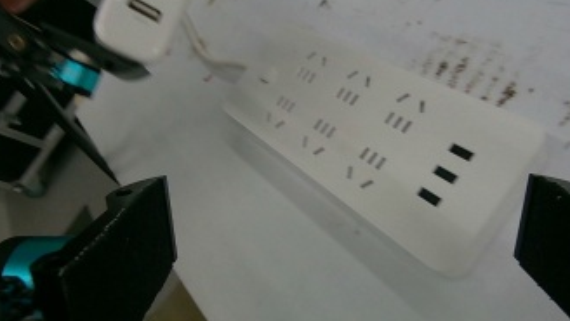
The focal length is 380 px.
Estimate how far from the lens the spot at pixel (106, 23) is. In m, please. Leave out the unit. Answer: 0.149
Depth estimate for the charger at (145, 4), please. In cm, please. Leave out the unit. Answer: 15.2
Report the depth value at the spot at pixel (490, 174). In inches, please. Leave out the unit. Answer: 6.9
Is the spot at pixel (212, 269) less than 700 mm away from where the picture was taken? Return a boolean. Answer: True
